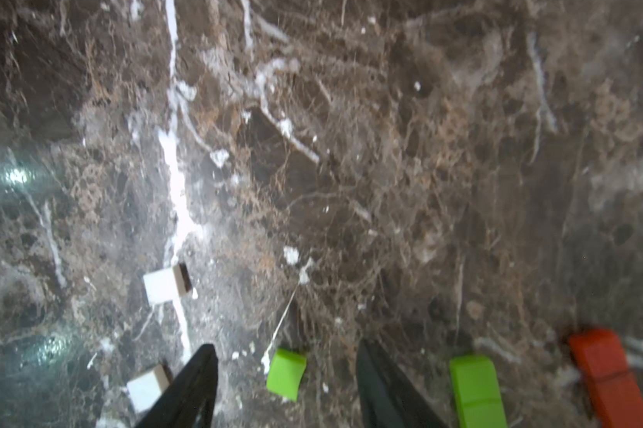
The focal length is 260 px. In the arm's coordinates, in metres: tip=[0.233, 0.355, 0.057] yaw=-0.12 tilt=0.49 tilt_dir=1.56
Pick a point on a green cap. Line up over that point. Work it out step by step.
Green cap: pixel (286, 373)
Where the gripper would land: (295, 309)
Gap right in the image: about -0.005 m
Gap up in the image: about -0.029 m
Image right, in the arm's axes = (cos(yaw), sin(yaw)) = (cos(-0.12), sin(-0.12)) = (0.993, -0.120)
Image up, in the arm's axes = (-sin(yaw), cos(yaw)) = (0.120, 0.993)
Move = gap right * image right + gap up * image up = -0.005 * (0.993, -0.120) + (-0.029) * (0.120, 0.993) = (-0.008, -0.028) m
New position = tip + move = (0.233, 0.355) + (-0.008, -0.028) = (0.225, 0.327) m
Distance to move = sqrt((-0.008)^2 + (-0.028)^2) = 0.029 m
Lined up already (within 0.02 m)? 0.029 >= 0.02, so no
